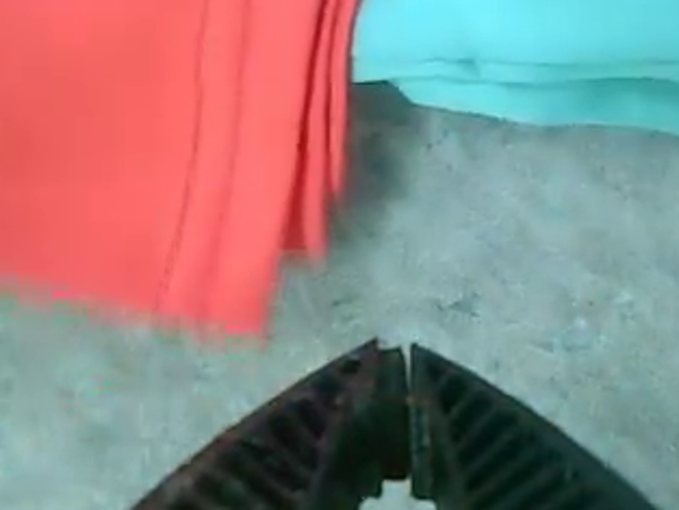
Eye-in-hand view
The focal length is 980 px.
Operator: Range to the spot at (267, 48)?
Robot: The spot at (267, 48) sits about 6.4 in away.
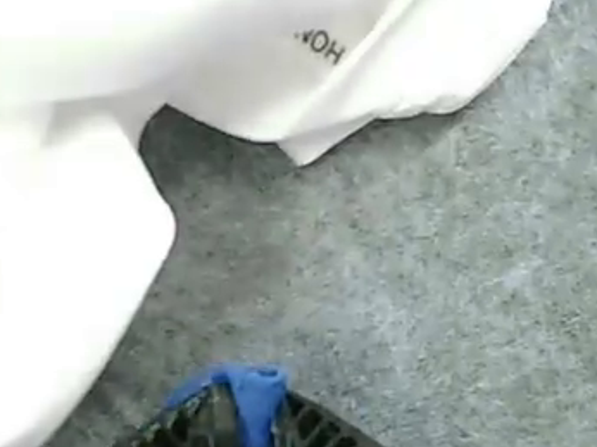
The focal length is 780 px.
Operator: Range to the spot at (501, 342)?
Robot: The spot at (501, 342) sits about 6.3 in away.
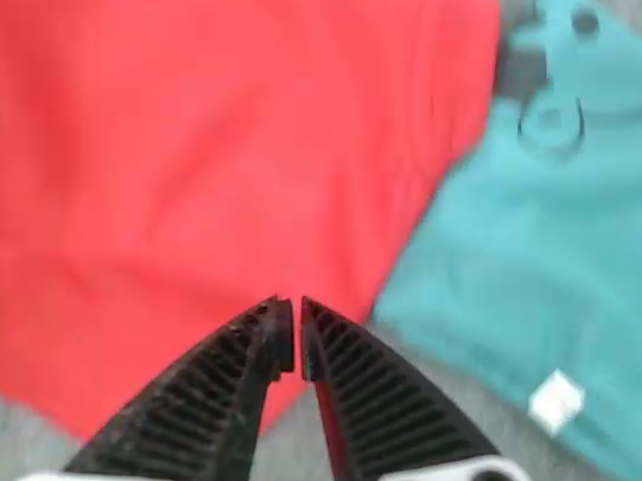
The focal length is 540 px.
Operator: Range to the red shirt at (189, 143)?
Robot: The red shirt at (189, 143) sits about 7.6 in away.
